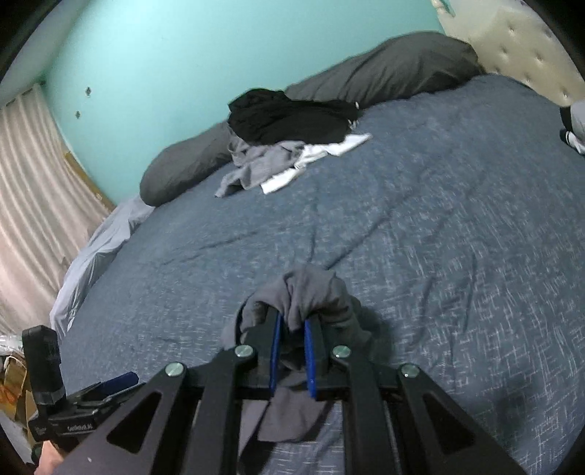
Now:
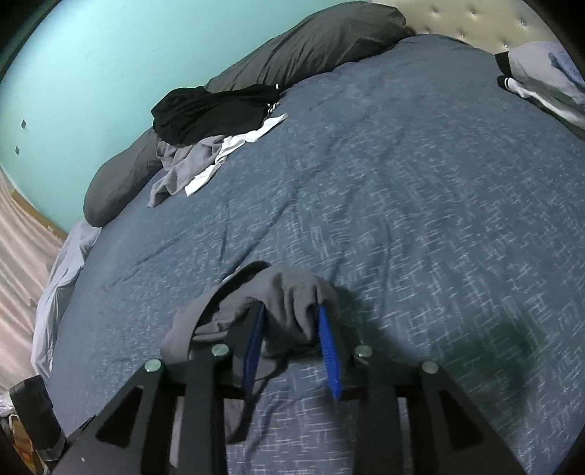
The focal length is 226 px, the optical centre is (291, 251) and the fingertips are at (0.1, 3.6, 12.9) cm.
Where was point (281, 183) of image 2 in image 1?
[375, 200]
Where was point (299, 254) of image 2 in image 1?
[395, 267]
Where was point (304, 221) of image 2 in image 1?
[399, 238]
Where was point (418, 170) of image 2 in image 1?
[496, 211]
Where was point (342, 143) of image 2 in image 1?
[430, 173]
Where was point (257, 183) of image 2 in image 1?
[347, 195]
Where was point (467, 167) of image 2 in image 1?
[535, 214]
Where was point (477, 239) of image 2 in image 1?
[540, 276]
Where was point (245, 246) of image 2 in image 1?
[339, 252]
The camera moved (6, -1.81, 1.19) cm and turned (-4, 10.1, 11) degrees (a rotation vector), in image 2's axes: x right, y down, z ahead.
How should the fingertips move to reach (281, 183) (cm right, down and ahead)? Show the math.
Same point in image 1: (375, 200)
Lens distortion: too large to triangulate
Estimated depth ≈ 29.8 cm
Right of the camera ≈ -1.3 cm
Down from the camera ≈ -9.3 cm
From the fingertips = (right, down, depth) - fingertips = (-1.3, -9.3, 29.8) - (0.1, 3.6, 12.9) = (-1.4, -12.9, 16.9) cm
Between the fingers? no
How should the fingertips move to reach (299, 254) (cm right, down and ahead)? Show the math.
Same point in image 1: (395, 267)
Lens distortion: too large to triangulate
Estimated depth ≈ 21.6 cm
Right of the camera = (x - centre x) × depth / focal length = (299 - 291) × 21.6 / 226 = 0.8 cm
Down from the camera = (y - centre y) × depth / focal length = (254 - 251) × 21.6 / 226 = 0.3 cm
From the fingertips = (right, down, depth) - fingertips = (0.8, 0.3, 21.6) - (0.1, 3.6, 12.9) = (0.7, -3.3, 8.7) cm
Between the fingers? no
